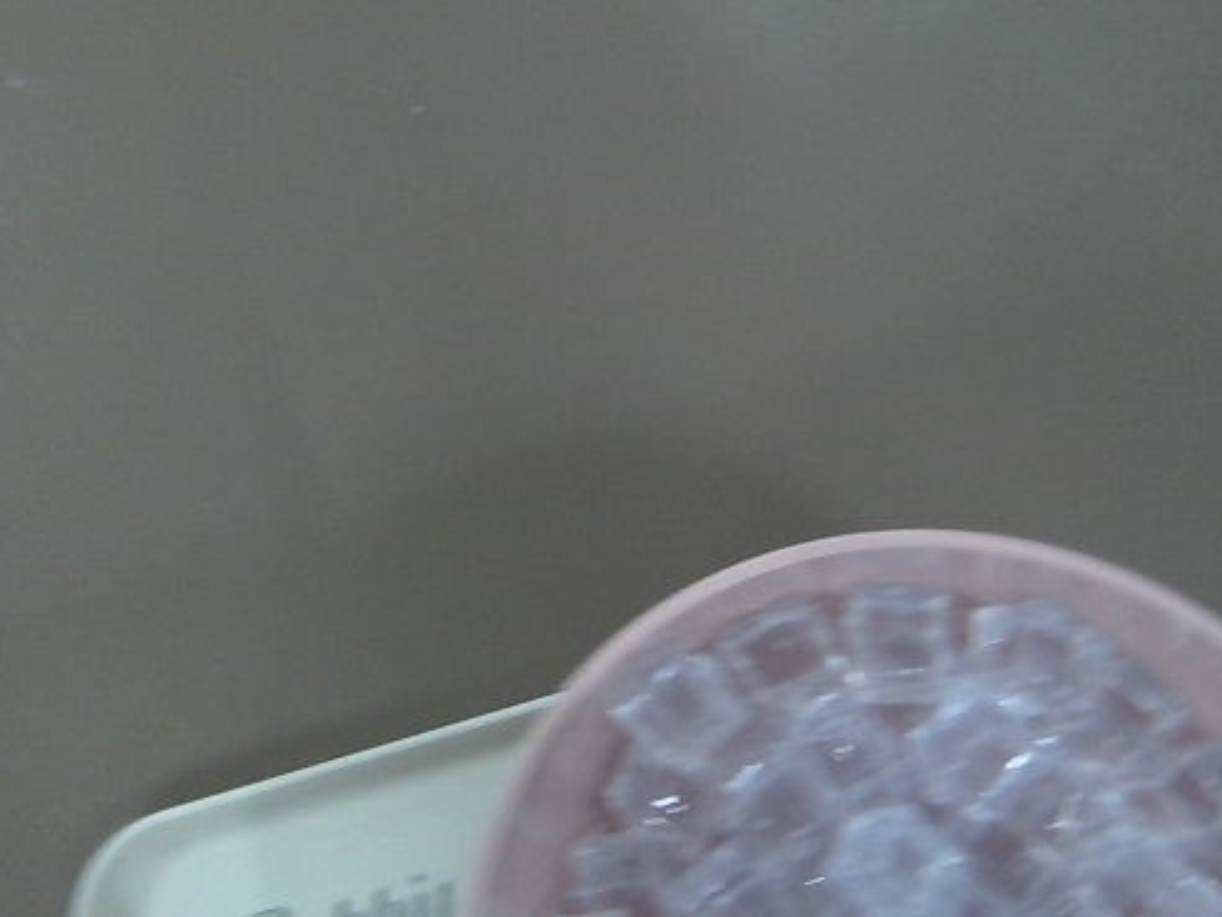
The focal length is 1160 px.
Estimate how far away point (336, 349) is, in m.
0.331
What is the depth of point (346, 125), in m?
0.337
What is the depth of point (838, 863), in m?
0.251
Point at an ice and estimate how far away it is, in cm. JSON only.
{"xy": [704, 699], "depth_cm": 26.4}
